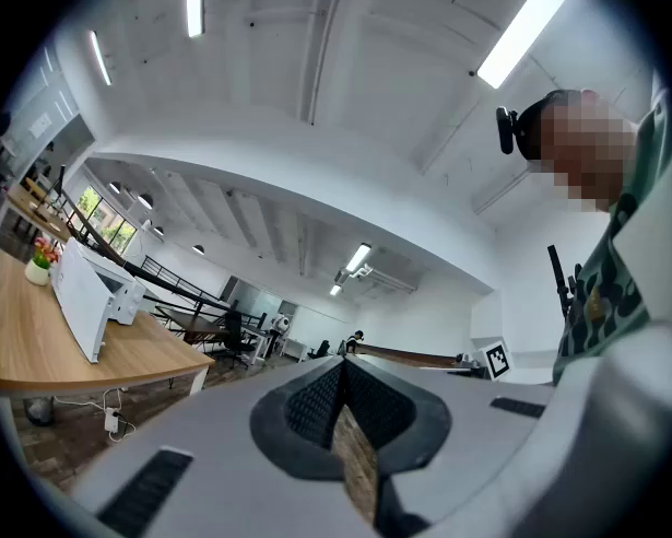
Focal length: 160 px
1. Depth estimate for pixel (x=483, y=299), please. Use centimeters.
152 cm.
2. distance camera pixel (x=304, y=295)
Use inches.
255 in.
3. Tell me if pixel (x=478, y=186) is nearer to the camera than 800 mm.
Nope.
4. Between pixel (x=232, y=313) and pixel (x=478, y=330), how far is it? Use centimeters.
423 cm.
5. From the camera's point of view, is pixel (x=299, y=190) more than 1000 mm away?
Yep.
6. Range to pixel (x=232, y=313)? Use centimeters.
320 cm.
